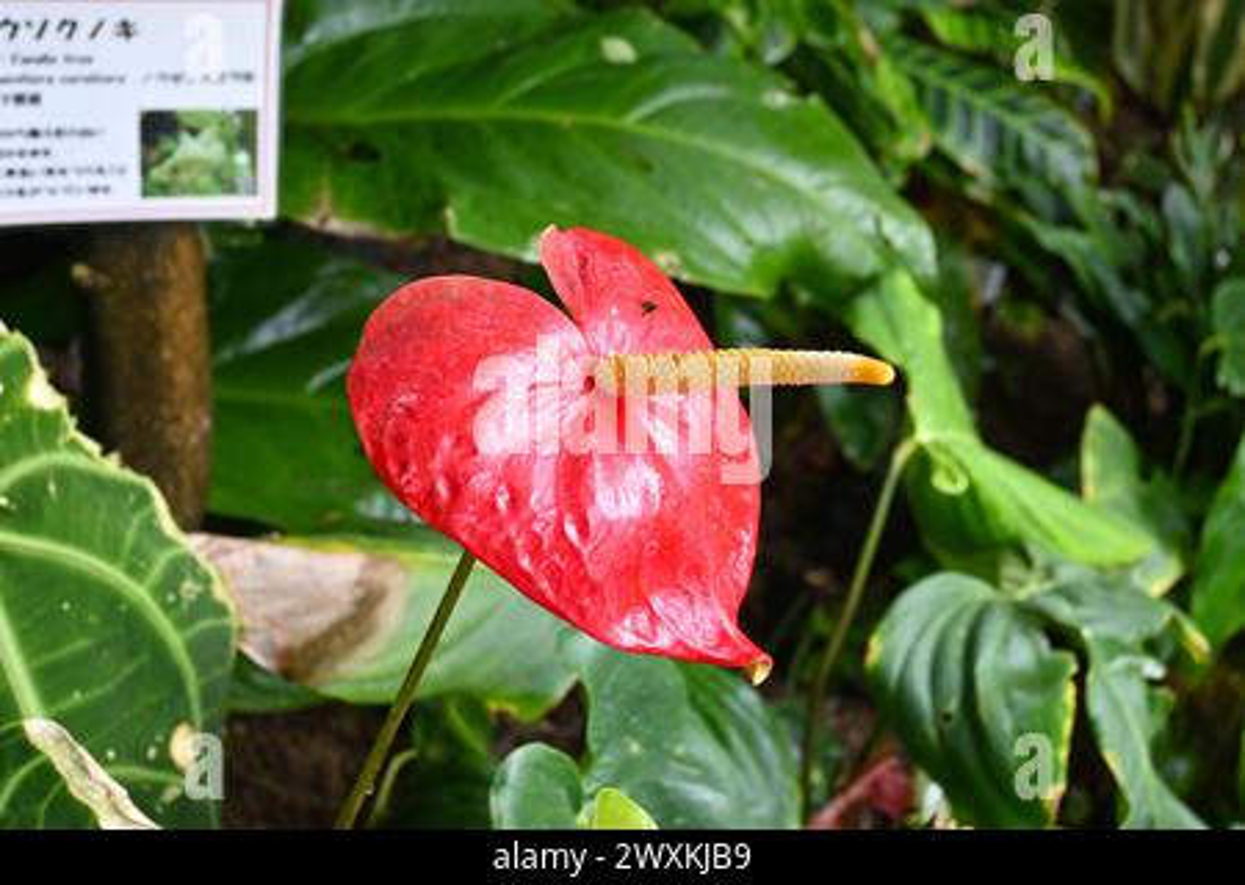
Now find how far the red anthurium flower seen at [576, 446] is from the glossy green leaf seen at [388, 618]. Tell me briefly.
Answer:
roughly 8.4 inches
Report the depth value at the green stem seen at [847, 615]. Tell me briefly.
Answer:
Roughly 41.7 inches from the viewpoint.
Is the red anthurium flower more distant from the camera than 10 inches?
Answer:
Yes.
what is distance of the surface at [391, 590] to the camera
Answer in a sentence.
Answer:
It's about 33.9 inches away.
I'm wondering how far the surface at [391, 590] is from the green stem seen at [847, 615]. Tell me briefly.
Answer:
Somewhere around 10.3 inches.
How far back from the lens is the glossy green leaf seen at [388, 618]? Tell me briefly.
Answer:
Close to 34.0 inches.
